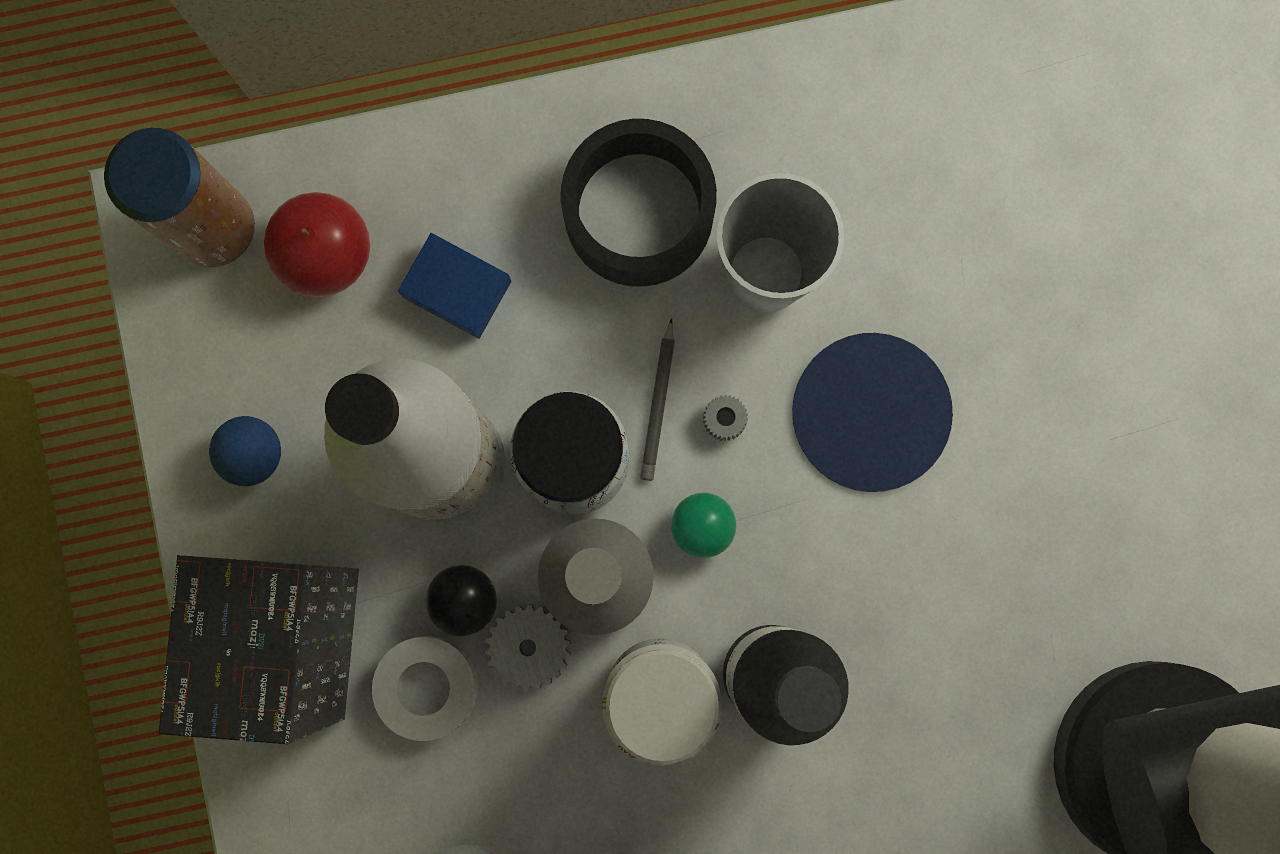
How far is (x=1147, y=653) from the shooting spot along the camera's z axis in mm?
994

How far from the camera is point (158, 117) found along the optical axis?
5.614 feet

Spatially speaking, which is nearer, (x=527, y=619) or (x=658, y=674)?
(x=658, y=674)

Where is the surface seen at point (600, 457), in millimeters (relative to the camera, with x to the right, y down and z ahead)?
(-22, 17, 906)

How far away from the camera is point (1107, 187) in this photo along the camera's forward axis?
1.023 metres

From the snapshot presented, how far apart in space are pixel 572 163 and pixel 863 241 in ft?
0.627

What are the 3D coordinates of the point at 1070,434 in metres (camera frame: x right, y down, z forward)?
(0.268, 0.005, 1.007)

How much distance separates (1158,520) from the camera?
1002mm

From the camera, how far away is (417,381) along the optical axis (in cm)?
79.7

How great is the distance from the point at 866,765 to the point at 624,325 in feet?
1.014

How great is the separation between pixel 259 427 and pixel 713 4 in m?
0.924

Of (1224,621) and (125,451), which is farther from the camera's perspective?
(125,451)

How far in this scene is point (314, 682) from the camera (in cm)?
88.9

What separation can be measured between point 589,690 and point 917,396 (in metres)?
0.272

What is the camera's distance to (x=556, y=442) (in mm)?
907

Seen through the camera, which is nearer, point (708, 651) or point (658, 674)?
point (658, 674)

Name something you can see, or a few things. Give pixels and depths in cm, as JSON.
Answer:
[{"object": "box", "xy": [257, 649], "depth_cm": 83.8}, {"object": "jar", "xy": [570, 452], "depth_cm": 90.7}]

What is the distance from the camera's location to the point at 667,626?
99.6 centimetres
